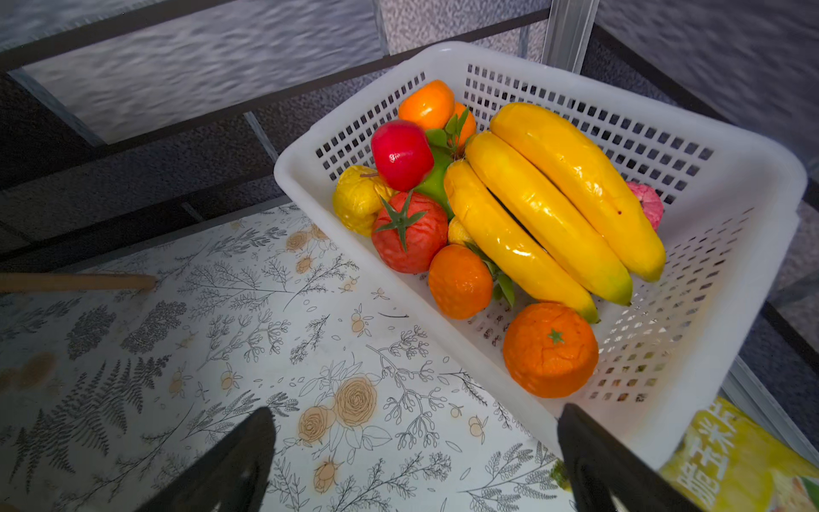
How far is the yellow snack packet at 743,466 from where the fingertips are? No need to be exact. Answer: 0.20 meters
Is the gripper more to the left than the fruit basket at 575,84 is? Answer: yes
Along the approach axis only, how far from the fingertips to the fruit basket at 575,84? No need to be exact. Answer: 0.25 meters
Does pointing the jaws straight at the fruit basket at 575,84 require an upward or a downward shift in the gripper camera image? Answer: up
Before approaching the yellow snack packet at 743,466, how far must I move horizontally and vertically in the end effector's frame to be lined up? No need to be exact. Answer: right: 0.18 meters, down: 0.08 meters
